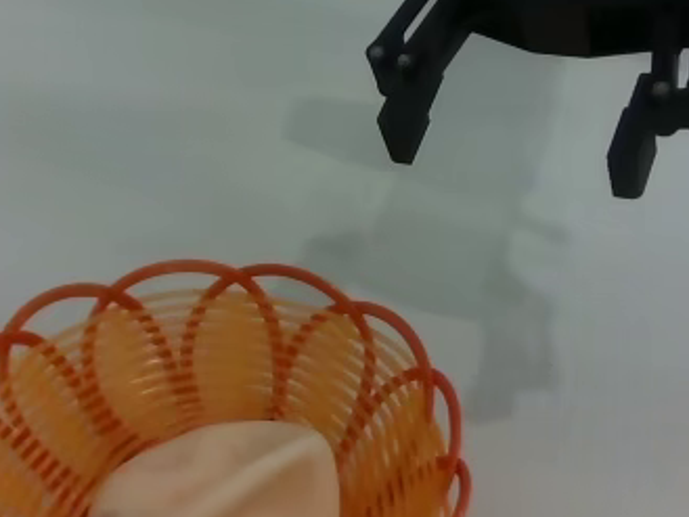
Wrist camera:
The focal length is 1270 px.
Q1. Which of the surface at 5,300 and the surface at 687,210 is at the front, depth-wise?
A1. The surface at 5,300 is closer to the camera.

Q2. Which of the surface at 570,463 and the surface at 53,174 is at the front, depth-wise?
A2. The surface at 570,463 is closer to the camera.

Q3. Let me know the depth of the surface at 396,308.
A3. The surface at 396,308 sits about 18.7 inches away.

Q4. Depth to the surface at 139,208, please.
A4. 20.2 inches from the camera.

